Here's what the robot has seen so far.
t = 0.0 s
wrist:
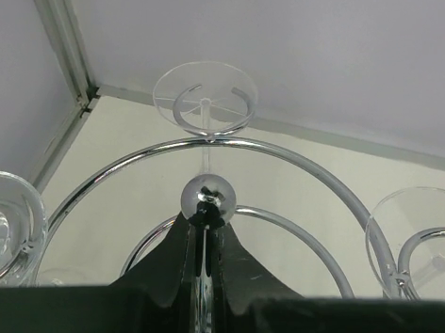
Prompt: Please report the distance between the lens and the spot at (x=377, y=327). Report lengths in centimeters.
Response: approx. 3.2cm

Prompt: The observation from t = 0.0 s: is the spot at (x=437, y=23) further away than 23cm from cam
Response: yes

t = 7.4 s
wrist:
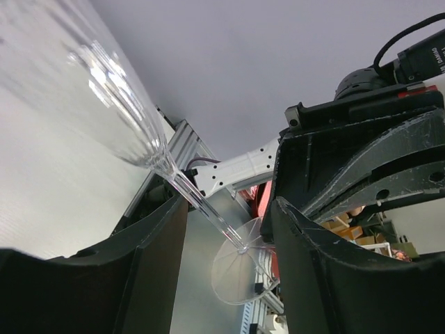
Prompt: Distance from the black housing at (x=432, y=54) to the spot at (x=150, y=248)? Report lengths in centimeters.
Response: approx. 25.2cm

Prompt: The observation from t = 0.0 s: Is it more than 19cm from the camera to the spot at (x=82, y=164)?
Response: yes

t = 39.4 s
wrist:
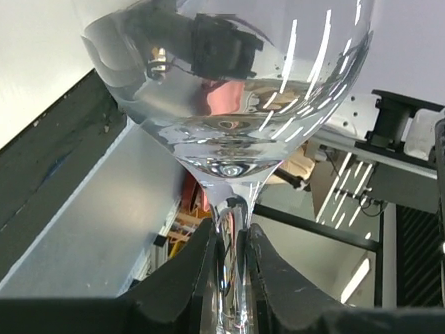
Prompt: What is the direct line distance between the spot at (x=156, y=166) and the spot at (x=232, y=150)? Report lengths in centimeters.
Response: approx. 64.1cm

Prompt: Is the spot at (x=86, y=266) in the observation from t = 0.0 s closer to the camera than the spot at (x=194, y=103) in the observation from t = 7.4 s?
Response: yes

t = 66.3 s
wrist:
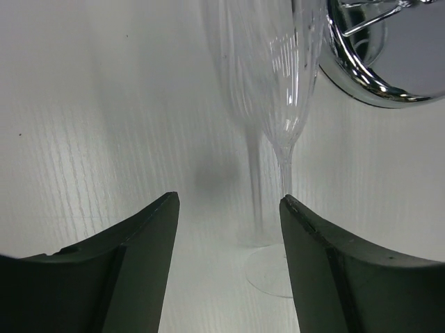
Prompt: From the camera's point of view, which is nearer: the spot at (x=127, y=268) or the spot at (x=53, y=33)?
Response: the spot at (x=127, y=268)

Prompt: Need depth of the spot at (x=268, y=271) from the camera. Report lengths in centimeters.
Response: approx. 20.6cm

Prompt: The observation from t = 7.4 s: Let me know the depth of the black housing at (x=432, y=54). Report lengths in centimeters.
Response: approx. 21.1cm

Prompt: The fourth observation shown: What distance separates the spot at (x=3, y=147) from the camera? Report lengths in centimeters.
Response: approx. 16.4cm

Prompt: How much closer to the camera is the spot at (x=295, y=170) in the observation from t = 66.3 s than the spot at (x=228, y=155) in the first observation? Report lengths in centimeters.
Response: 29.1cm

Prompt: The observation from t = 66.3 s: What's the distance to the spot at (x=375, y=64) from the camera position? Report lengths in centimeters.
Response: approx. 16.7cm

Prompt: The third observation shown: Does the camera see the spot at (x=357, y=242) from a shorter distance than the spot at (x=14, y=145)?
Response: no

